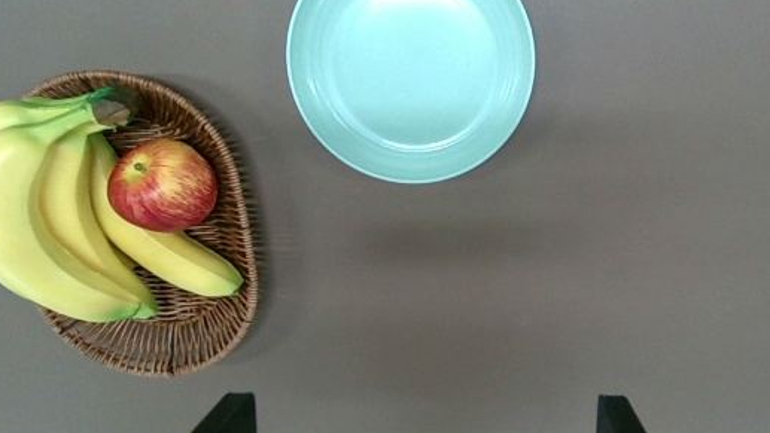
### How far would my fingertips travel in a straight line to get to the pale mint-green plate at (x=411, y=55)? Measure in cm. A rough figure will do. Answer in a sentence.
The pale mint-green plate at (x=411, y=55) is located 36 cm from the end effector's fingertips.

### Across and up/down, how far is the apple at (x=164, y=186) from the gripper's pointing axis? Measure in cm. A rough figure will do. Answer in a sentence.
Aligning the claw with the apple at (x=164, y=186) in the gripper frame takes 22 cm to the left and 4 cm up.

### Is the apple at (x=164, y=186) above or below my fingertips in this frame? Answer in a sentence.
In the frame, the apple at (x=164, y=186) is above the fingertips.

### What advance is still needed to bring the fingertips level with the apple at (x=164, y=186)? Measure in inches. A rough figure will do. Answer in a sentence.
To be level with the apple at (x=164, y=186), the gripper must still advance 11 in.

